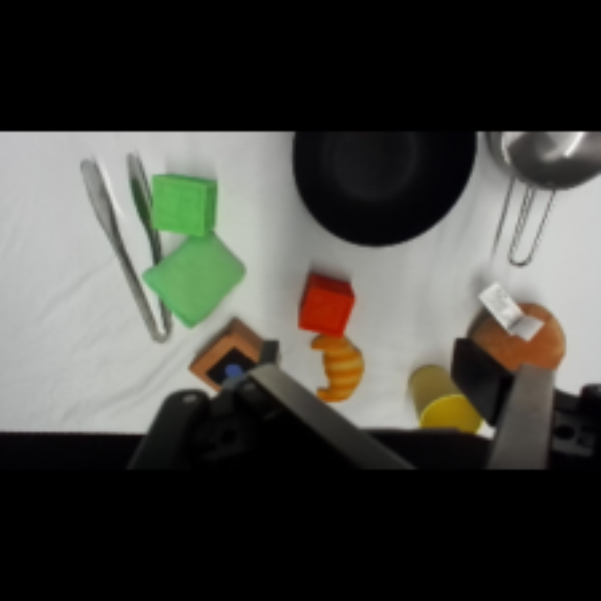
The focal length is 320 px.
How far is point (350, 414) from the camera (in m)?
0.511
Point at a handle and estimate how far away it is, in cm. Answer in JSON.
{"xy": [529, 197], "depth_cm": 38.6}
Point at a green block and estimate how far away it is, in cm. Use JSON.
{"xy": [181, 205], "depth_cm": 34.7}
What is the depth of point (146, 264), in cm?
42.3
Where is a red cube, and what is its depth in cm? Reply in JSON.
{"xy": [325, 309], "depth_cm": 39.3}
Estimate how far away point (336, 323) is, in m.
0.400
